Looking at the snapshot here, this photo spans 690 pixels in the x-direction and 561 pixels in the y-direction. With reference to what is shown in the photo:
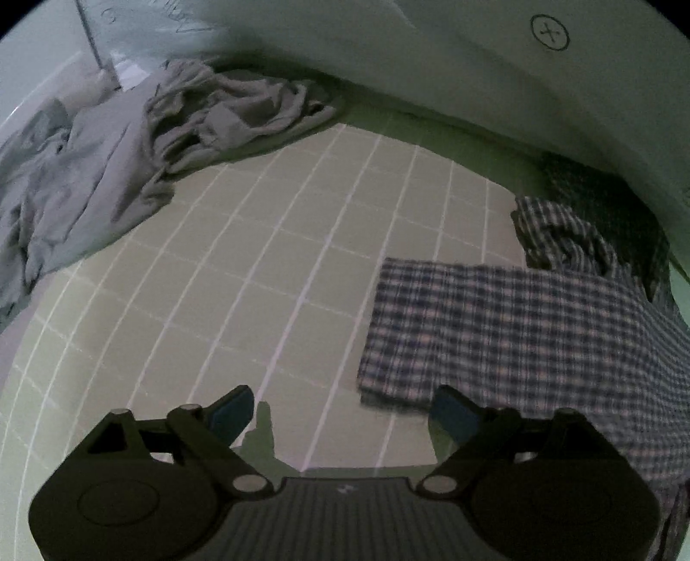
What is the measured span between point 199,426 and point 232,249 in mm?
156

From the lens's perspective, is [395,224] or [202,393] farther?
[395,224]

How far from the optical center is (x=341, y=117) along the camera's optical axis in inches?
11.35

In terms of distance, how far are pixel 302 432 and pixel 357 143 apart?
0.255 metres

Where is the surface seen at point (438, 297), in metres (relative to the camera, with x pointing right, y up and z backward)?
(0.059, 0.015, -0.195)

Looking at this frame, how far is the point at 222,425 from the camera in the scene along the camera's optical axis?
0.348 feet

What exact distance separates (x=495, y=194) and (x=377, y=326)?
189 millimetres

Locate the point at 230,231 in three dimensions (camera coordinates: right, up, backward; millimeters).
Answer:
(-83, 66, -221)

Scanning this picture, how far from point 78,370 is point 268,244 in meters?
0.167

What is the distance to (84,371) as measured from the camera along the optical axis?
0.552 feet

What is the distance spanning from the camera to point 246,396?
0.411 ft

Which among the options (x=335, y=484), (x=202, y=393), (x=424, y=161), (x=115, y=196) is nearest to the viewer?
(x=335, y=484)

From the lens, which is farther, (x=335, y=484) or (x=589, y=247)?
(x=589, y=247)

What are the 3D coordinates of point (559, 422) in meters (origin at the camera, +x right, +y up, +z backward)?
(0.068, -0.032, -0.082)

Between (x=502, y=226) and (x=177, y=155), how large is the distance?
29.3cm

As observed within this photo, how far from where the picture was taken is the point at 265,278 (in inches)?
8.18

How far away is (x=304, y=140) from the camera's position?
0.269 metres

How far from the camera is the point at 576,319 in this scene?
6.89 inches

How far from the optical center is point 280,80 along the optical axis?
26.0cm

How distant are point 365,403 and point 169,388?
11.9 centimetres

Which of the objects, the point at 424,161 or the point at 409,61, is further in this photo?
the point at 424,161

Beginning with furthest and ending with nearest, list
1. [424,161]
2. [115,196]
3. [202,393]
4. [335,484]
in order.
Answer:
[424,161] > [115,196] > [202,393] > [335,484]

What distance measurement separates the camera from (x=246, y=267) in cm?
21.0
